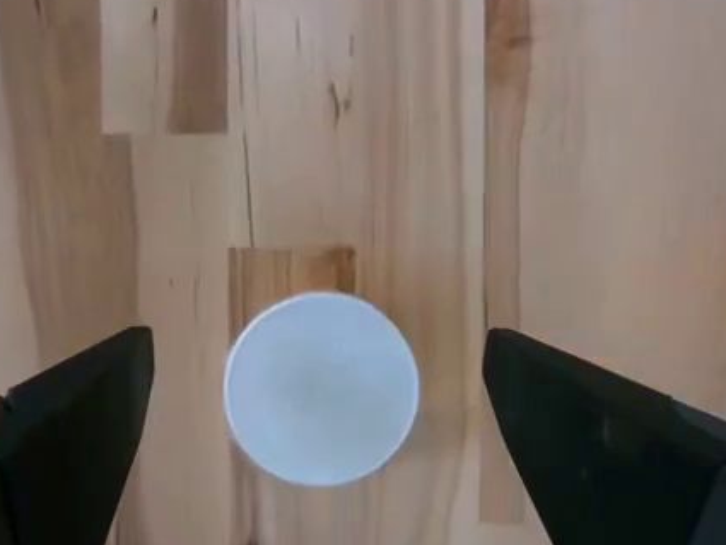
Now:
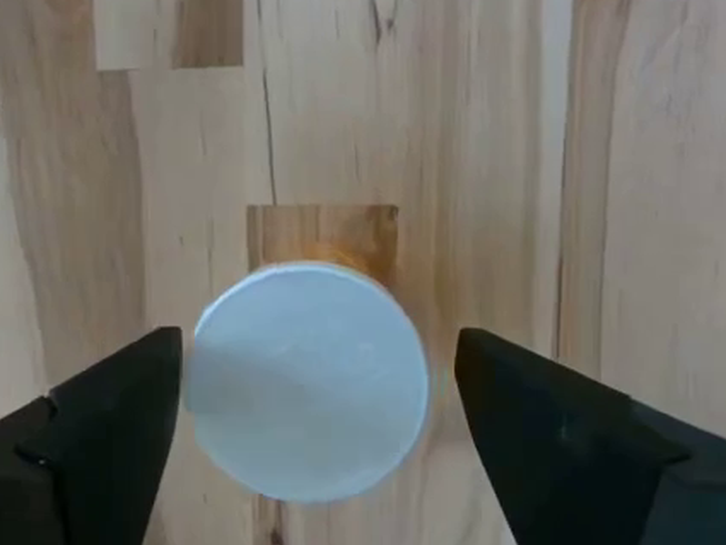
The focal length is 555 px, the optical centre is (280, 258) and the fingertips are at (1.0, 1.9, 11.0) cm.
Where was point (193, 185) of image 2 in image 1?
[183, 232]
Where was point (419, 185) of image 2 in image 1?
[372, 233]
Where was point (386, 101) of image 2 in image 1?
[344, 165]
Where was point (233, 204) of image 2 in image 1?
[217, 247]
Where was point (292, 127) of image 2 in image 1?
[268, 183]
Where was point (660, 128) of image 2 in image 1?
[554, 194]
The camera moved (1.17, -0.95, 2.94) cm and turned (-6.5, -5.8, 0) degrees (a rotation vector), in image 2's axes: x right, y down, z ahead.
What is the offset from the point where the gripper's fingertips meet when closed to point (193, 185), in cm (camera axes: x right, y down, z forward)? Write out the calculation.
Same point in image 1: (183, 232)
Lens distortion: small
Corrected for the turn = (183, 232) rotated by (6.5, 5.8, 0) degrees = (239, 169)
Shift in x = 239 - 193 = 46 px
Pixels from centre = 239 - 280 = -41 px
Depth = (focal length * move right - pixels from centre * move ahead) / shift = (555 * 1.17 - (-41) * 2.94) / 46 = (649.35 - (-120.54)) / 46 = 769.89 / 46 = 16.7 cm
Right of the camera = (x - centre x) * depth / focal length = (193 - 280) * 16.7 / 555 = -2.6 cm
Down from the camera = (y - centre y) * depth / focal length = (185 - 258) * 16.7 / 555 = -2.2 cm
From the fingertips = (right, down, depth) - fingertips = (-2.6, -2.2, 16.7) - (1.0, 1.9, 11.0) = (-3.6, -4.1, 5.7) cm
Is that point where the fingertips would close? no
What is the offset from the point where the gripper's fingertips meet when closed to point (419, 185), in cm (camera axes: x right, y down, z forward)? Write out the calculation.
Same point in image 1: (372, 233)
Lens distortion: small
Corrected for the turn = (372, 233) rotated by (6.5, 5.8, 0) degrees = (432, 168)
Shift in y = 168 - 185 = -17 px
Pixels from centre = 168 - 258 = -90 px
Depth = (focal length * move down - pixels from centre * move ahead) / shift = (555 * (-0.95) - (-90) * 2.94) / (-17) = (-527.25 - (-264.6)) / (-17) = -262.65 / (-17) = 15.4 cm
Right of the camera = (x - centre x) * depth / focal length = (419 - 280) * 15.4 / 555 = 3.9 cm
Down from the camera = (y - centre y) * depth / focal length = (185 - 258) * 15.4 / 555 = -2.0 cm
From the fingertips = (right, down, depth) - fingertips = (3.9, -2.0, 15.4) - (1.0, 1.9, 11.0) = (2.9, -3.9, 4.4) cm
Is that point where the fingertips would close? no
